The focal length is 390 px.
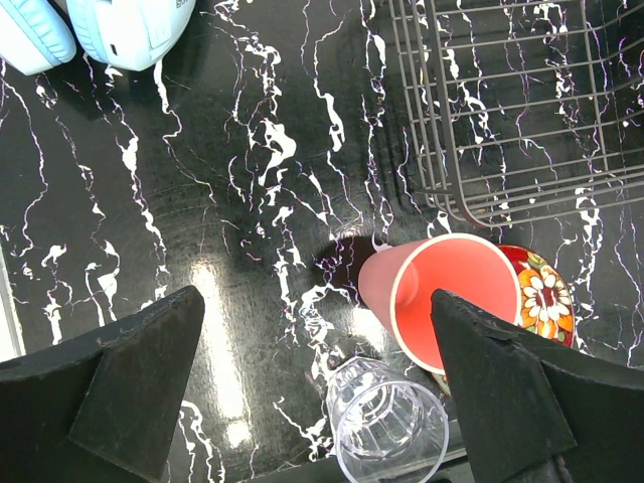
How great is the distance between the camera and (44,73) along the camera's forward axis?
31.5 cm

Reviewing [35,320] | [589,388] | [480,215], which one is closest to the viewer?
[589,388]

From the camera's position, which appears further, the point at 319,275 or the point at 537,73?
the point at 537,73

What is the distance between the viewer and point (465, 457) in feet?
1.267

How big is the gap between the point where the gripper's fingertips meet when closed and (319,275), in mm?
206

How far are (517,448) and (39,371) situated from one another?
95 mm

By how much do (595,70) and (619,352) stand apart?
0.295 metres

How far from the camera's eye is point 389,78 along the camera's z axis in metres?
0.363

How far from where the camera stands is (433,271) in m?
0.336

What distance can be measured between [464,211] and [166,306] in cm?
19.7

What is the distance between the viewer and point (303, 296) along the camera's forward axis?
35.3 cm

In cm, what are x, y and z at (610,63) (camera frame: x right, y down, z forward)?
(29.7, -18.8, 40.2)

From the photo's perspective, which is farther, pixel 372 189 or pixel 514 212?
pixel 514 212

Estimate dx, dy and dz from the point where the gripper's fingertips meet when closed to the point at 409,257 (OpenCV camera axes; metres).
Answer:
(0.053, -0.012, 0.087)

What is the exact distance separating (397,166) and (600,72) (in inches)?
9.55

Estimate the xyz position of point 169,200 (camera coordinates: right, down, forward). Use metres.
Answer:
(-0.131, -0.038, 0.333)

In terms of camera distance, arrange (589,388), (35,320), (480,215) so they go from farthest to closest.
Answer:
(480,215), (35,320), (589,388)

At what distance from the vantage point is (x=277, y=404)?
35.1 centimetres

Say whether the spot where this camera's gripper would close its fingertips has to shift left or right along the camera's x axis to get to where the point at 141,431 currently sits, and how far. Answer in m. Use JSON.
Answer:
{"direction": "left", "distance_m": 0.044}

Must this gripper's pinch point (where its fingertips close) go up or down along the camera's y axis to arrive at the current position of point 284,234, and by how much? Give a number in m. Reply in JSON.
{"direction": "up", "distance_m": 0.028}

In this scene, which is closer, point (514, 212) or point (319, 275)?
point (319, 275)

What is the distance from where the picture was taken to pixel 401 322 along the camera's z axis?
33.2 centimetres

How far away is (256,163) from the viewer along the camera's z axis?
34.4cm

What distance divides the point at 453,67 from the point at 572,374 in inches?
14.57

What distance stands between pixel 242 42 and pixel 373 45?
120 millimetres

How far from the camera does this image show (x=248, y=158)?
343 mm

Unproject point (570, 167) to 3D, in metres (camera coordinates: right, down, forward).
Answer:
(0.251, -0.079, 0.396)
